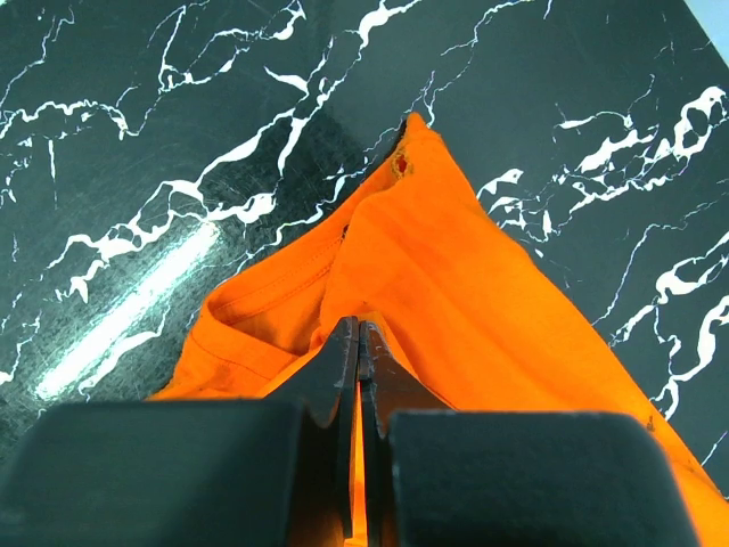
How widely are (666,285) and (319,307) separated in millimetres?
201

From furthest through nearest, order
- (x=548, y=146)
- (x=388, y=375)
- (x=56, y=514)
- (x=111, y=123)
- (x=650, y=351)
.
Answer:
(x=650, y=351) → (x=548, y=146) → (x=111, y=123) → (x=388, y=375) → (x=56, y=514)

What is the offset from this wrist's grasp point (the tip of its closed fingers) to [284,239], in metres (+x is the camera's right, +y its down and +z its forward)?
(-0.040, -0.039, 0.077)

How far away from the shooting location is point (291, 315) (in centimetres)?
22.7

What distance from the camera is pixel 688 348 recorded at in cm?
26.3

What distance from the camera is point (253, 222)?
223mm

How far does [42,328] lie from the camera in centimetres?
21.7

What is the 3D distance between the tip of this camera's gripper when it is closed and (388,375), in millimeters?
54

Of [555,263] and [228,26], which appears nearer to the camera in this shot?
[228,26]

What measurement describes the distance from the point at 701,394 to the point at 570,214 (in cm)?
14.2

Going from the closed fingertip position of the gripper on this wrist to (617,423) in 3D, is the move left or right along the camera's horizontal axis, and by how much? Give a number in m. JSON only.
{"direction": "right", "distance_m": 0.021}

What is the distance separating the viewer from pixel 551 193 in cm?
24.1

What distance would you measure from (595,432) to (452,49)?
0.23 m

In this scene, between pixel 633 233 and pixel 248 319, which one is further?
pixel 633 233

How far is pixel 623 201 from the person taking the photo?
0.808 feet

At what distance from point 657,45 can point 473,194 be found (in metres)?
0.13

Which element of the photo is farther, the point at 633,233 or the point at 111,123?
the point at 633,233

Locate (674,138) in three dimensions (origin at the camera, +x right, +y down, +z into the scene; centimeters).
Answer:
(17.3, -7.8, 24.6)

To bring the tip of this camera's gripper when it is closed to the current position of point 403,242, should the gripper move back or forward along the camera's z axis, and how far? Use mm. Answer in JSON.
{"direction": "forward", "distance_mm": 71}

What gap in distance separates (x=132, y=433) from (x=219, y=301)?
191mm

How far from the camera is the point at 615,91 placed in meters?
0.24

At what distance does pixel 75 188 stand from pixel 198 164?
0.194 feet

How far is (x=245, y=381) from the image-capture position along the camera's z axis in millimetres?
226

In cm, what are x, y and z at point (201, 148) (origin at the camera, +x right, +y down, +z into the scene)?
(-8.1, -6.3, 21.6)

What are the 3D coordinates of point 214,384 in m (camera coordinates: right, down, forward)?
(-0.076, 0.054, 0.222)

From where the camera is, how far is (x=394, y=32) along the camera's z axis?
221 mm

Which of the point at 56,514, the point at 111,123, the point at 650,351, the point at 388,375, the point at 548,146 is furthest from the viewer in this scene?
the point at 650,351
